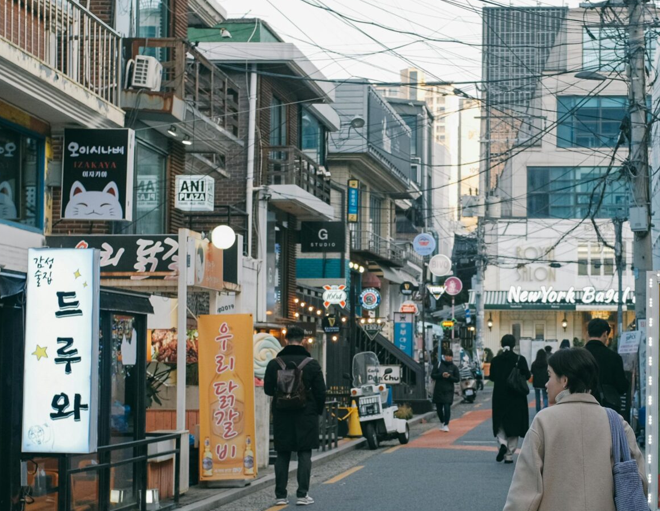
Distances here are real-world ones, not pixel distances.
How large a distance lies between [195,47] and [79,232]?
428 centimetres

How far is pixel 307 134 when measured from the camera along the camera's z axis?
42039 mm

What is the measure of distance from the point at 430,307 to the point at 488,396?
13.0 meters

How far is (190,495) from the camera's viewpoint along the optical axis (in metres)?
16.8

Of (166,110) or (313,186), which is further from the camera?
(313,186)

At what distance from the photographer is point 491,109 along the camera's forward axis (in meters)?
73.2

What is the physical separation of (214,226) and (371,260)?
21030mm

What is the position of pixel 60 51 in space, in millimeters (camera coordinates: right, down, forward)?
(-3711, -2816, 19636)

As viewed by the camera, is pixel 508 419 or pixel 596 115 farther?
pixel 596 115

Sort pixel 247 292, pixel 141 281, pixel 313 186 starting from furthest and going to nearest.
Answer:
pixel 313 186 → pixel 247 292 → pixel 141 281

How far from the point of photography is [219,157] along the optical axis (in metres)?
32.8

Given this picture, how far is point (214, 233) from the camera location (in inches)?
837

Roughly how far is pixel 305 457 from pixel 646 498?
9453mm

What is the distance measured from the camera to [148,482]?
48.9 feet

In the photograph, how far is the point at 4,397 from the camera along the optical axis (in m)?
12.0

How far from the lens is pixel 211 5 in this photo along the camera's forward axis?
3167 cm

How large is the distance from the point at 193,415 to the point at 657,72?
28.4 metres

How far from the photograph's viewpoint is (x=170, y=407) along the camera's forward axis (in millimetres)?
18369

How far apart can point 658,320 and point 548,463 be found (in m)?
6.40

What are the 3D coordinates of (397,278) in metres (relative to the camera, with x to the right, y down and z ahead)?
(2.81, 0.94, 59.09)

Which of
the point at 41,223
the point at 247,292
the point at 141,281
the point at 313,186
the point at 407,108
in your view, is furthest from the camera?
the point at 407,108

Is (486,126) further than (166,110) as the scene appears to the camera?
Yes

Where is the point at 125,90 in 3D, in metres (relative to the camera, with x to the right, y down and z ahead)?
(-3.18, -2.56, 22.09)
